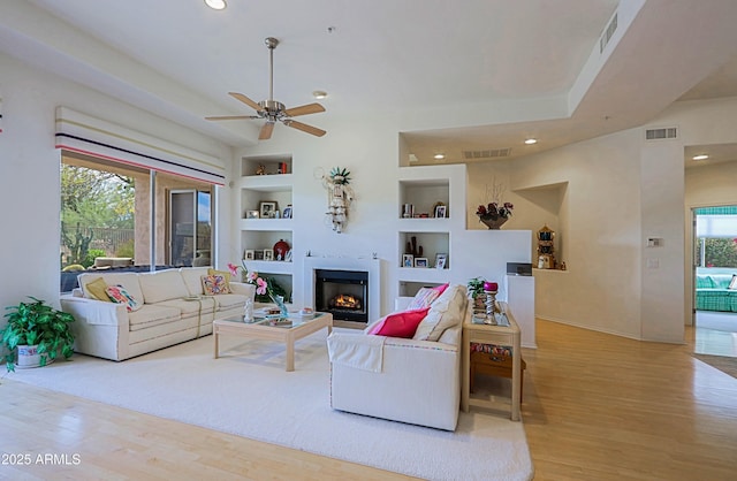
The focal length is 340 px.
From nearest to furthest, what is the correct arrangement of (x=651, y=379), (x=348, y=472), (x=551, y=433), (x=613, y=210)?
(x=348, y=472) < (x=551, y=433) < (x=651, y=379) < (x=613, y=210)

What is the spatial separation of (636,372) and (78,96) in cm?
720

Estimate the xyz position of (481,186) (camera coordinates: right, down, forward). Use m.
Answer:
(2.51, -1.18, 7.53)

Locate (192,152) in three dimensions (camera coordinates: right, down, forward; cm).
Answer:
(-293, -147, 568)

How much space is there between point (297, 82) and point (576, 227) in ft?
16.9

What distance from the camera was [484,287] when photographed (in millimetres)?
3242

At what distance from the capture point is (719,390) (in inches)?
127

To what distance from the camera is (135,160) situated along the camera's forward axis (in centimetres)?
478

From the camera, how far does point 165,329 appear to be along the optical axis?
421 cm

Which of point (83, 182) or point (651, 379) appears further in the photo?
point (83, 182)

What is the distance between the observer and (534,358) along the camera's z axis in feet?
13.4

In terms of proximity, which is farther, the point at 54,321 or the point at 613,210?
the point at 613,210

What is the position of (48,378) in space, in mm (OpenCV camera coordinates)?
(-3064, 1319, 3264)

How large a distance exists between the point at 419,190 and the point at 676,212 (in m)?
3.73

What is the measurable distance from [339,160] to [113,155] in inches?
126

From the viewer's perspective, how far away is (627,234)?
17.0ft

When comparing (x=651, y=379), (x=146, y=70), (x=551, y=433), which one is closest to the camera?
(x=551, y=433)

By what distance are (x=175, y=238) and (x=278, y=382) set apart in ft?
13.4

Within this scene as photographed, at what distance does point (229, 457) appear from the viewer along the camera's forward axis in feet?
7.00

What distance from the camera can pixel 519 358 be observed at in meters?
2.62

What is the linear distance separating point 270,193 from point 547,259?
18.5 ft

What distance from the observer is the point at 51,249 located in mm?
3973

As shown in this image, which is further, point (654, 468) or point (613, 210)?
point (613, 210)
